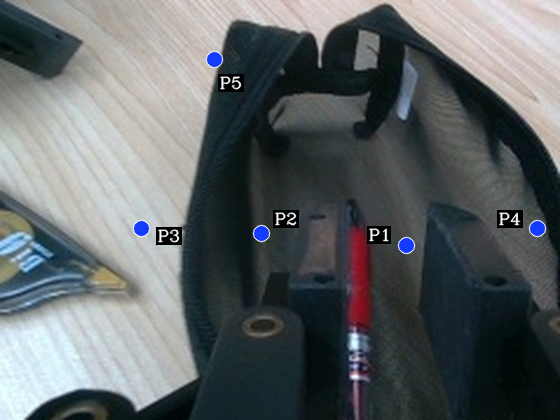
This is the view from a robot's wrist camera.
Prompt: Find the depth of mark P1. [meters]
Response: 0.20

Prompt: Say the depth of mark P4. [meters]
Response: 0.13

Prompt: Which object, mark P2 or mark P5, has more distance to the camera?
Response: mark P5

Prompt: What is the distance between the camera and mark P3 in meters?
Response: 0.21

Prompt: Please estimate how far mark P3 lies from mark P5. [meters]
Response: 0.10

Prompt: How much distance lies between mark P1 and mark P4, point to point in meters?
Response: 0.07

